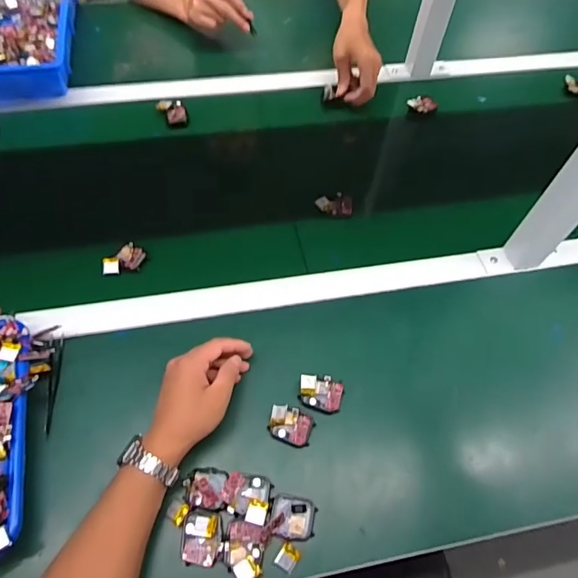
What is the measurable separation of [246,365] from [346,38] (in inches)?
22.02

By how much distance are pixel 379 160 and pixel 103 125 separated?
584 millimetres

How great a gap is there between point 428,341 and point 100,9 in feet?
2.905

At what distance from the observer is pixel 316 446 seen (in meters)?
0.498

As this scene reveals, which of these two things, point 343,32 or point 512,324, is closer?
point 512,324

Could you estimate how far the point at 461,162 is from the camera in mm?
1012

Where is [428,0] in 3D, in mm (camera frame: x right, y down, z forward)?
(226, -467, 741)

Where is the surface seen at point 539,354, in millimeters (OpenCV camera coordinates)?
(309, 81, 564)

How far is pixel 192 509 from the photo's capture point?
1.500 ft

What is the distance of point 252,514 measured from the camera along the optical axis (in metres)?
0.450

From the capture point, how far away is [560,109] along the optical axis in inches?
33.59

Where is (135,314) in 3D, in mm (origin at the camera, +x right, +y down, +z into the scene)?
(-194, 33, 579)

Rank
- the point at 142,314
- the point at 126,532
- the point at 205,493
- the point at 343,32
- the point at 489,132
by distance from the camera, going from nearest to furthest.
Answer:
the point at 126,532 < the point at 205,493 < the point at 142,314 < the point at 343,32 < the point at 489,132

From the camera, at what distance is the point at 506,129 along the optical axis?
93.2 cm

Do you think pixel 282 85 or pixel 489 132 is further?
pixel 489 132

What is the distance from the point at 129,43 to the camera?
857 mm

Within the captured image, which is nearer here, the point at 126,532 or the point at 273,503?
the point at 126,532

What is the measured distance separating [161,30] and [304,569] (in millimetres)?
935

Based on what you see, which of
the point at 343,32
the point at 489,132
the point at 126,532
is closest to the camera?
the point at 126,532

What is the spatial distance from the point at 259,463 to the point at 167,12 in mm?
844

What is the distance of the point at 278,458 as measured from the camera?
0.489 meters

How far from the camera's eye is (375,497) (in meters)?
0.470

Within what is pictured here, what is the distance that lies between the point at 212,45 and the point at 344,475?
0.833m
